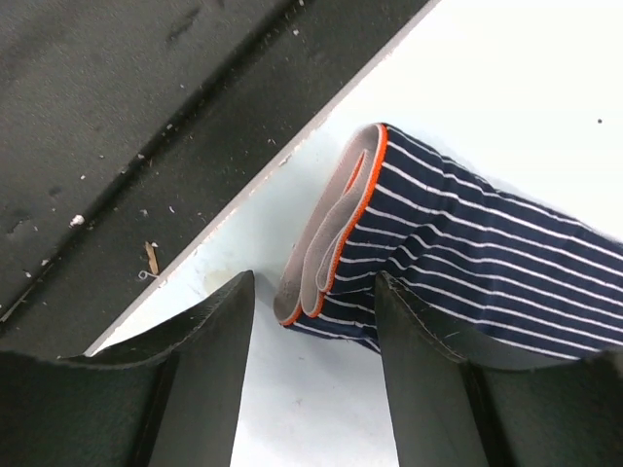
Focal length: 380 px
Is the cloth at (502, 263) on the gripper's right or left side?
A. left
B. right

B. right

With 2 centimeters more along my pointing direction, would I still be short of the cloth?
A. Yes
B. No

B. No

